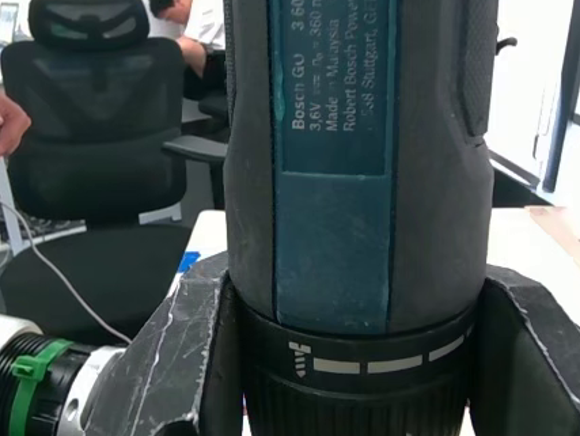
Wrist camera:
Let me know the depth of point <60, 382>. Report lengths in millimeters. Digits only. 245
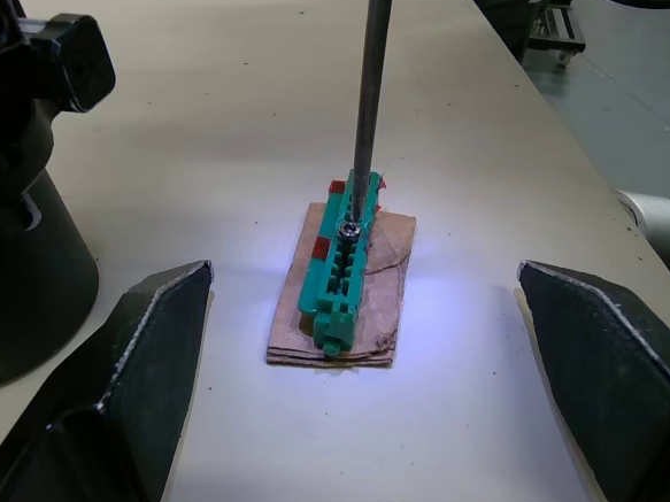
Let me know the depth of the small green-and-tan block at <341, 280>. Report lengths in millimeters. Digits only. 96
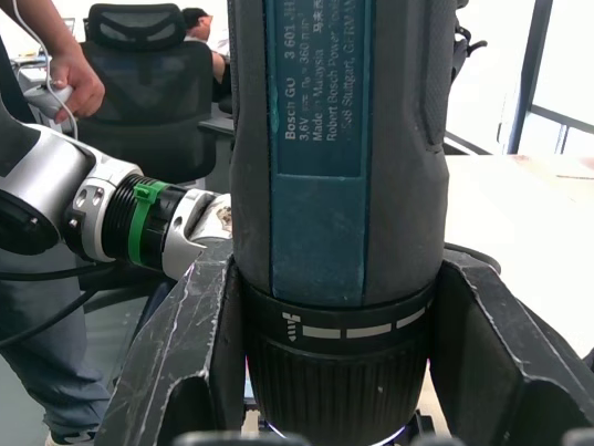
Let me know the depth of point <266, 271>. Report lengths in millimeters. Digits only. 71
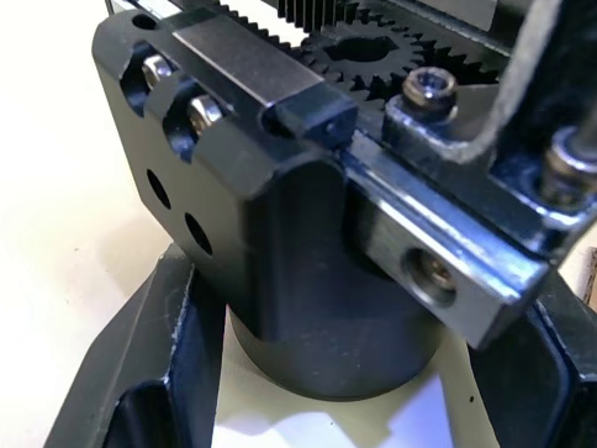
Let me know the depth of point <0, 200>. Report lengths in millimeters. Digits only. 120
